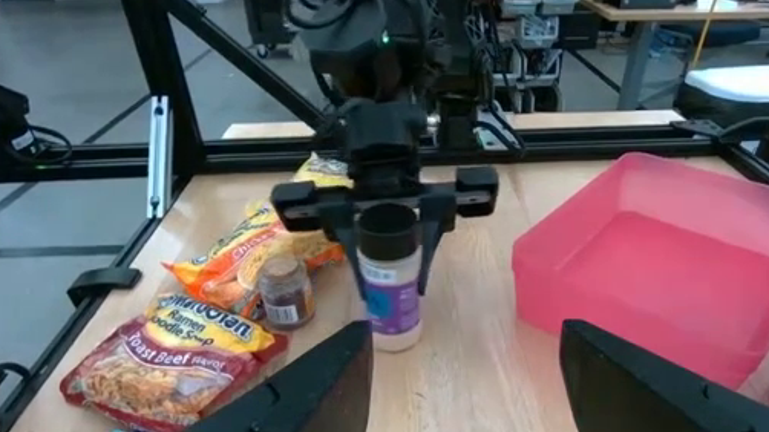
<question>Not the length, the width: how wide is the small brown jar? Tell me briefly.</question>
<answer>4.1 cm, roughly.</answer>
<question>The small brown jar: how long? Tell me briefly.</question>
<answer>About 6.2 cm, I think.</answer>
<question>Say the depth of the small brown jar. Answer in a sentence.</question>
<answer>It's roughly 39.5 cm from the lens.</answer>
